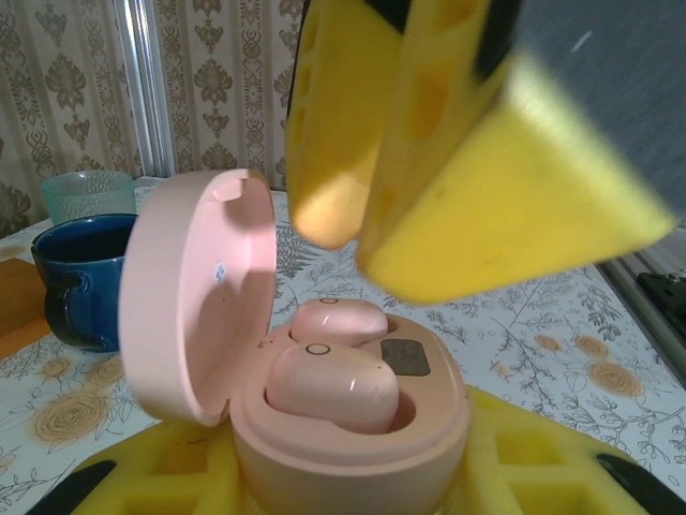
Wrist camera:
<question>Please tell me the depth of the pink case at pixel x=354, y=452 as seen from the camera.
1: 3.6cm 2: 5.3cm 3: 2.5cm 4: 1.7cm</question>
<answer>2: 5.3cm</answer>
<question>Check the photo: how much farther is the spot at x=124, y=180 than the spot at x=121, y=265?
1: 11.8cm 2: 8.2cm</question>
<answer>1: 11.8cm</answer>
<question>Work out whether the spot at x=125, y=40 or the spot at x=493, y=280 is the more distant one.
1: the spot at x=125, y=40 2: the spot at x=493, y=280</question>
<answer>1: the spot at x=125, y=40</answer>
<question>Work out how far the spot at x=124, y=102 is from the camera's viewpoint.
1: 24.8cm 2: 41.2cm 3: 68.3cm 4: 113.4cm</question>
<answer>3: 68.3cm</answer>
